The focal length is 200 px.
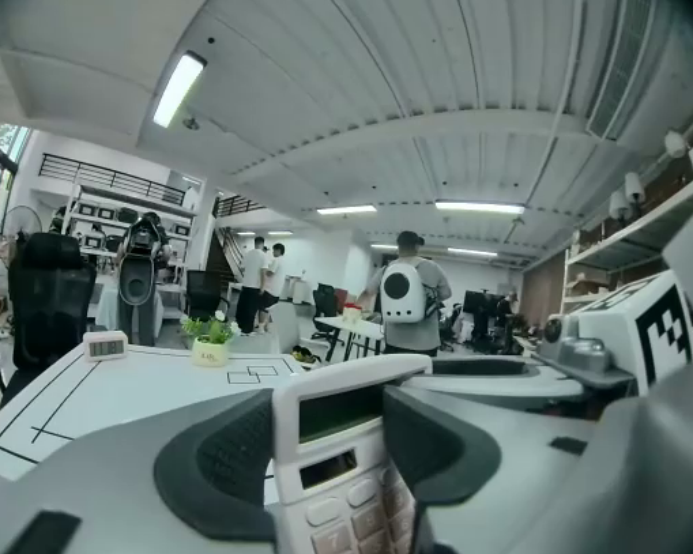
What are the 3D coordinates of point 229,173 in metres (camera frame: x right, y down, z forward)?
(-2.215, -2.049, 3.425)

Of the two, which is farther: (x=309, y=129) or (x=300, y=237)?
(x=300, y=237)

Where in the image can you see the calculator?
(345,496)

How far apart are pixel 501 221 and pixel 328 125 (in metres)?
3.585

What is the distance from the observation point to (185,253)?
2.978 meters

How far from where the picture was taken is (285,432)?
65 mm

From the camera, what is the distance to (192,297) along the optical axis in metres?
2.127

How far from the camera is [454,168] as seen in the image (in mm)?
2508

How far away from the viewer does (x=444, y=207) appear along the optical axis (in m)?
3.000

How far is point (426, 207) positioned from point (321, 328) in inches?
120.13

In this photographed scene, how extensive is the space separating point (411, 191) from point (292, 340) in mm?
3148

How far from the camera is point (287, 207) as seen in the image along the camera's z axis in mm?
4762

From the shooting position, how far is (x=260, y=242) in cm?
350.2

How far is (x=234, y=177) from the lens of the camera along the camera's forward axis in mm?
3521

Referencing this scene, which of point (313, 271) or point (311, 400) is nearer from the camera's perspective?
point (311, 400)

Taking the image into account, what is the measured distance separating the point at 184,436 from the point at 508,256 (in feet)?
20.666

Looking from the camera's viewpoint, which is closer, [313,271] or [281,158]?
[281,158]

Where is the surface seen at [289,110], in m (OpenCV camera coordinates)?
(-0.596, -1.861, 1.911)
